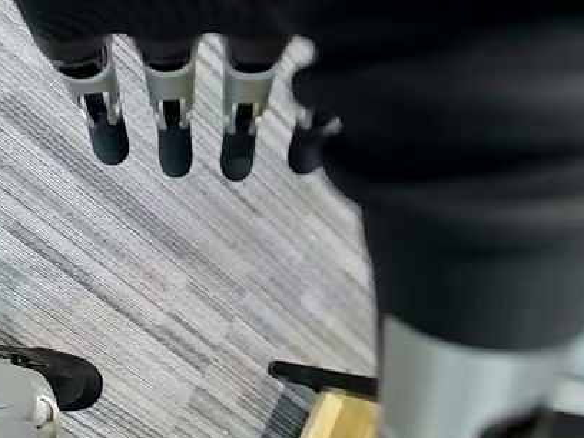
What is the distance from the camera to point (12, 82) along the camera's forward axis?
53.6 centimetres

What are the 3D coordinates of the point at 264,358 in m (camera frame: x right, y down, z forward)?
(-0.042, 0.218, 0.687)

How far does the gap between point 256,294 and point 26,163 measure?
1.213 feet

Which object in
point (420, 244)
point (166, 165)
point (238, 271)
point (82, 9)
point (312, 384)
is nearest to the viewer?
point (420, 244)

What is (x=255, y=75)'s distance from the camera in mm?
129

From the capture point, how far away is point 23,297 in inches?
19.95

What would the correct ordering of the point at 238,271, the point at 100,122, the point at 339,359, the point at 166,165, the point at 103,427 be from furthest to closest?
1. the point at 339,359
2. the point at 238,271
3. the point at 103,427
4. the point at 166,165
5. the point at 100,122

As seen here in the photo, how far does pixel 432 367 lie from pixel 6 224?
1.893 feet

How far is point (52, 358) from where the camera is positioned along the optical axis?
19.57 inches

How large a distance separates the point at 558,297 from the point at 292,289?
0.701 m

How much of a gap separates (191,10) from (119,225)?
553 mm

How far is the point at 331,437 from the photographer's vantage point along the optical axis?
0.601 meters

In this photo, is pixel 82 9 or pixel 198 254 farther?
pixel 198 254

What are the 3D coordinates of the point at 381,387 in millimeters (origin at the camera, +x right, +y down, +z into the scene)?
(12, 24, 63)

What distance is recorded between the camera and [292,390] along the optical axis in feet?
2.326

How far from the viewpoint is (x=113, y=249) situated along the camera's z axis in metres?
0.577

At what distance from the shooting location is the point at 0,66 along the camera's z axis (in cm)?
53.1

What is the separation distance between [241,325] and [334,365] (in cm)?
19.7

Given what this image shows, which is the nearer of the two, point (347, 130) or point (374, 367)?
point (347, 130)

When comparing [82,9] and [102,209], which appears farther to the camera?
[102,209]

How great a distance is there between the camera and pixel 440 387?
0.176 ft

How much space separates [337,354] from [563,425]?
1.375ft

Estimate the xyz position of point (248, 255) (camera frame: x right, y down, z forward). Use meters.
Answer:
(-0.067, 0.058, 0.698)
